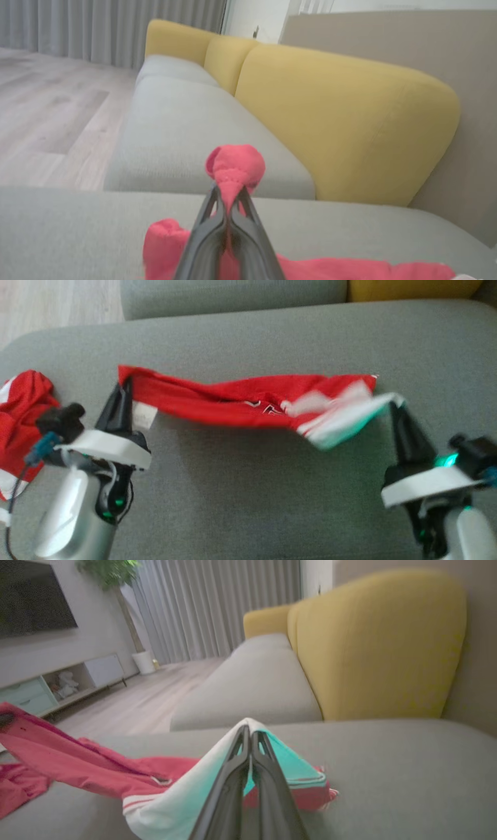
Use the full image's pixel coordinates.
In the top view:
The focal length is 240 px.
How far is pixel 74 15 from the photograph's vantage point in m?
2.917

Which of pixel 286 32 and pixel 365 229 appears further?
pixel 286 32

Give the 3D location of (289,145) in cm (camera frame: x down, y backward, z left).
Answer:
(2.1, -93.8, -15.5)

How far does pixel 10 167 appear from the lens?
846 millimetres

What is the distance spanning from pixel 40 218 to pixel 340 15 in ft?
4.657

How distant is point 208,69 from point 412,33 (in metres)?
1.879

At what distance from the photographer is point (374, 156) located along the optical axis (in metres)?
0.656

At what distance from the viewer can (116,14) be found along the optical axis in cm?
308.3

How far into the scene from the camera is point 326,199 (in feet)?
2.411

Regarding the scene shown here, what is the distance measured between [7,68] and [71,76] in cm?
51.6

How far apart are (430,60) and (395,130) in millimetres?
377

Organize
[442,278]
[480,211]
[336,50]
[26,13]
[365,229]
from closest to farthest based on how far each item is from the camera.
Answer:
[442,278] → [365,229] → [480,211] → [336,50] → [26,13]

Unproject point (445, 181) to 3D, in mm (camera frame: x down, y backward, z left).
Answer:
(123, -734, -582)

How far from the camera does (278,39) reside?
1.880 m

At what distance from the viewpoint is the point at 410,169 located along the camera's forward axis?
704mm

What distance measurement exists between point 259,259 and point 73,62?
3679mm

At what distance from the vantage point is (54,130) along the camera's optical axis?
1.209 metres

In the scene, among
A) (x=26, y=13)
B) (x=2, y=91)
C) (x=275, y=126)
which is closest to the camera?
(x=275, y=126)

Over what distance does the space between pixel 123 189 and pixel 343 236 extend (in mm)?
456

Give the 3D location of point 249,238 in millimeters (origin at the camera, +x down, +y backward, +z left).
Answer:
(31, -72, 0)

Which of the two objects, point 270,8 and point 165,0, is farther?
point 165,0

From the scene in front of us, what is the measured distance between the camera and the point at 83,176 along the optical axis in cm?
93.2

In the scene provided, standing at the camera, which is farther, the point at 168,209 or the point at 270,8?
the point at 270,8
